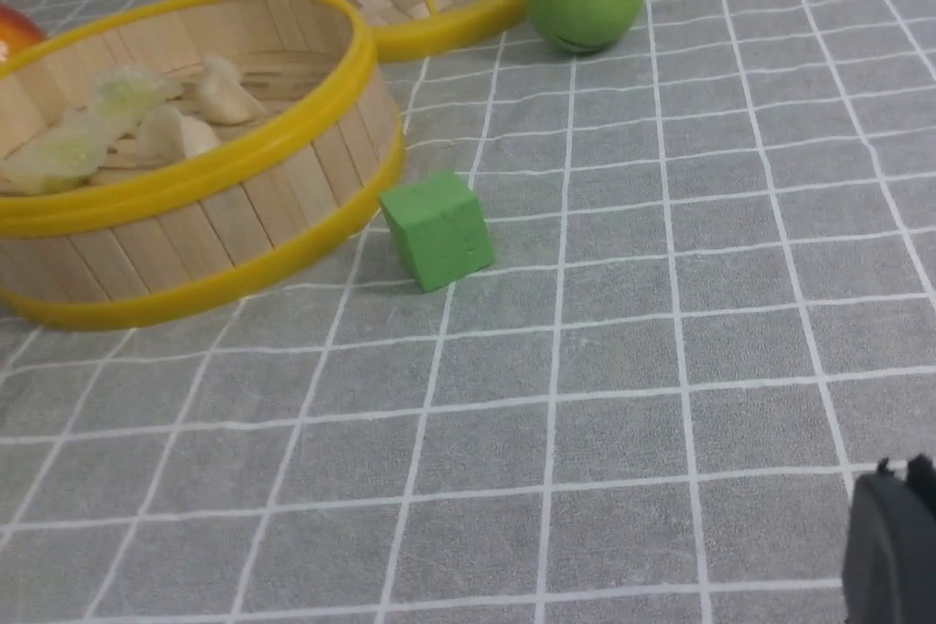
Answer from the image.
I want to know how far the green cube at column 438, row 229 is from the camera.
34.0cm.

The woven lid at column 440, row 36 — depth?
54.2cm.

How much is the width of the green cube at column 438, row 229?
3.9cm.

